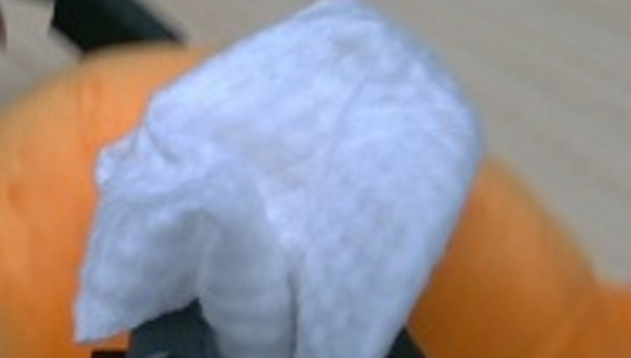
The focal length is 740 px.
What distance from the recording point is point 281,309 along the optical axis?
81 millimetres

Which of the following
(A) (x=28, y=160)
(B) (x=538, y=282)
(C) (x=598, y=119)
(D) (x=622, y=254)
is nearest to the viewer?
(B) (x=538, y=282)

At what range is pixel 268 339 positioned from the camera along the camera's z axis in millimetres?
81

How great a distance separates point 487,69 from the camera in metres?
0.330

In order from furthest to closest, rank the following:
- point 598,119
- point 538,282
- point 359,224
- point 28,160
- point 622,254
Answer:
1. point 598,119
2. point 622,254
3. point 28,160
4. point 538,282
5. point 359,224

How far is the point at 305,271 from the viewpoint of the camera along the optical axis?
8.1 centimetres

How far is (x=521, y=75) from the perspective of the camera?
1.075 ft

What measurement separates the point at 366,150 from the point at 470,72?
0.253 m

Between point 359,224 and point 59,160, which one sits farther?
point 59,160

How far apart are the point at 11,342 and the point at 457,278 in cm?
6.5

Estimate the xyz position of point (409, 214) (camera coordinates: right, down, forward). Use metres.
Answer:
(0.010, 0.004, 0.081)

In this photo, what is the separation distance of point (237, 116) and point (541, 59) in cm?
27.3

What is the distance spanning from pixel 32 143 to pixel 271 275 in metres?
0.064

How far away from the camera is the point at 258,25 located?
34.5cm

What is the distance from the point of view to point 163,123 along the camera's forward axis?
3.49 inches

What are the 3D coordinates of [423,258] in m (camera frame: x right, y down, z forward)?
(0.011, 0.009, 0.081)

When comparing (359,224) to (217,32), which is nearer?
(359,224)

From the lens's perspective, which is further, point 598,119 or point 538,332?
point 598,119

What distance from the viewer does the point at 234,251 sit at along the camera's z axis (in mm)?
80

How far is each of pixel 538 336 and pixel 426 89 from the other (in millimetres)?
37

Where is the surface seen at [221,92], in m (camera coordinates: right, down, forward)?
(-0.012, -0.010, 0.089)

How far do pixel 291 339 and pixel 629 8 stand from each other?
1.085ft

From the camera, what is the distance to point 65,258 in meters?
0.104
